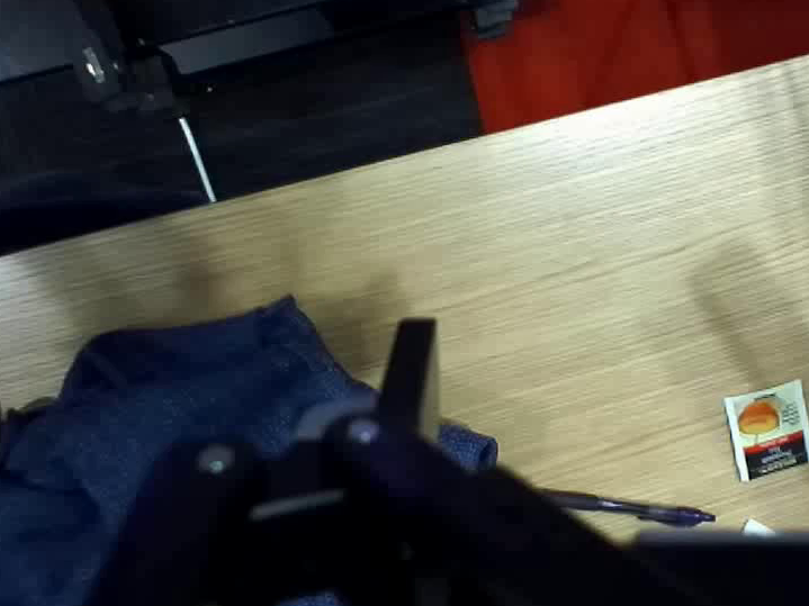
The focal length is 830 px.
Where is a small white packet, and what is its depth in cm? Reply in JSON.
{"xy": [769, 421], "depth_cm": 59.1}
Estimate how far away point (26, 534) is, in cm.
47.0
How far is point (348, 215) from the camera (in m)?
0.532
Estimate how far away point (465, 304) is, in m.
0.551
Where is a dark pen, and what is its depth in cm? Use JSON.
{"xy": [683, 516], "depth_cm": 59.0}
